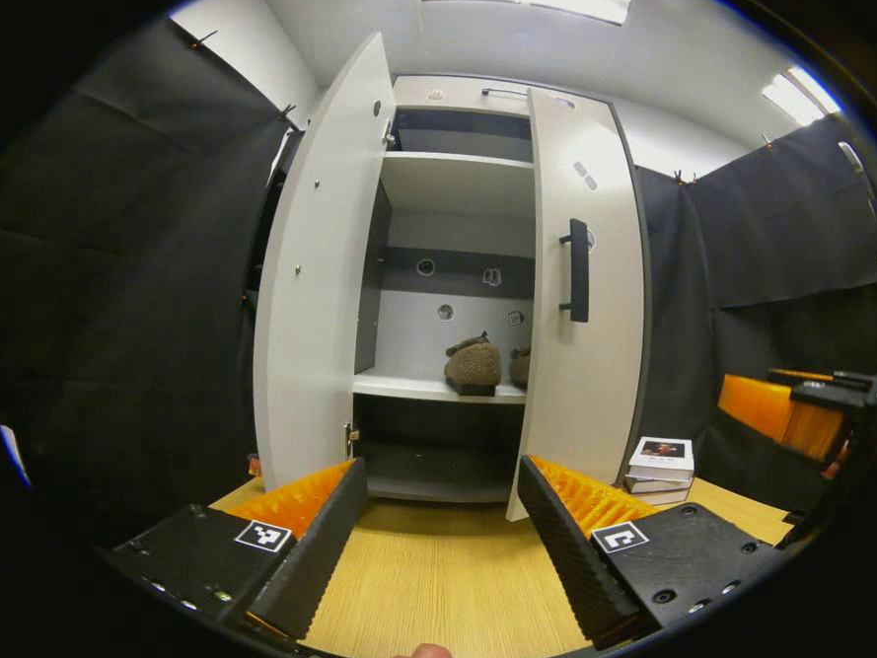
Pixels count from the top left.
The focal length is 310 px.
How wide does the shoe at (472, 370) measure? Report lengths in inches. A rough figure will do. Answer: About 3 inches.
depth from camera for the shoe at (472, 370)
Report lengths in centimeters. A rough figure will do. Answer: 42 centimeters or so.
